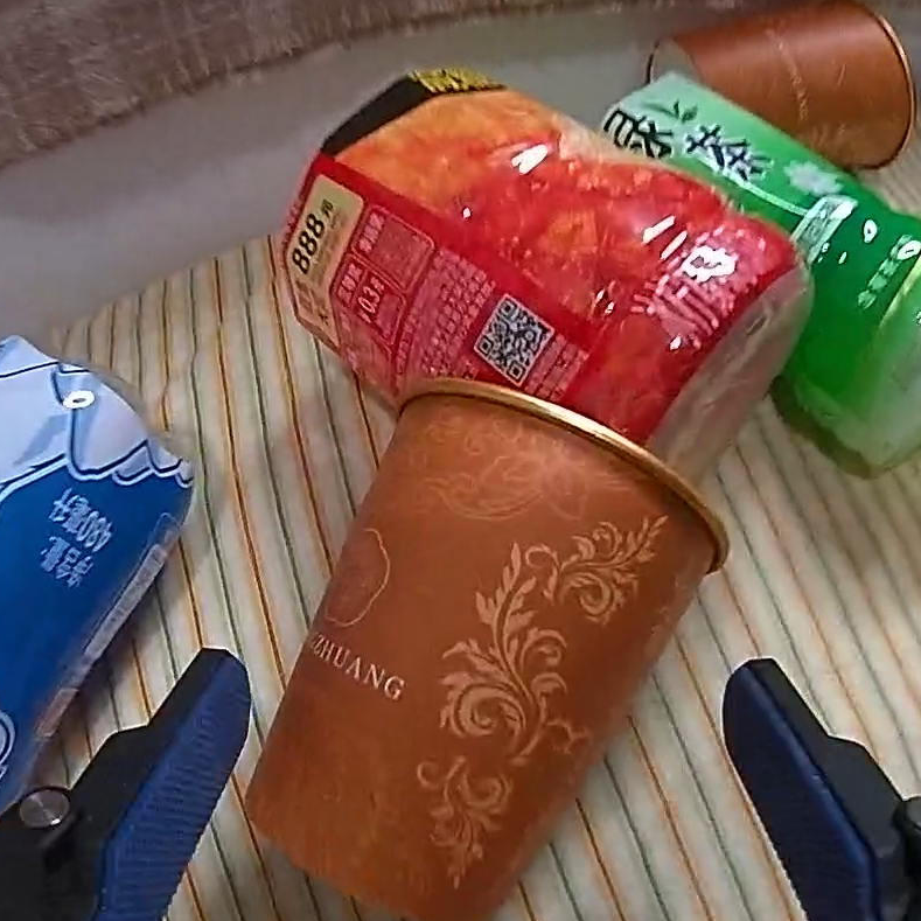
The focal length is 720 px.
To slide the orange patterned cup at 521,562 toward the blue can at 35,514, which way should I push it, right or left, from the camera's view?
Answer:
left
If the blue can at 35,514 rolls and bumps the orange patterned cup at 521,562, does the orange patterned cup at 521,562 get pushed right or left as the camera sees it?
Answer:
right
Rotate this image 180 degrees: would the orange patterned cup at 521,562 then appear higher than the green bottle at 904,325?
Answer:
yes
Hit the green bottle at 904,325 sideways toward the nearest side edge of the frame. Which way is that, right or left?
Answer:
right
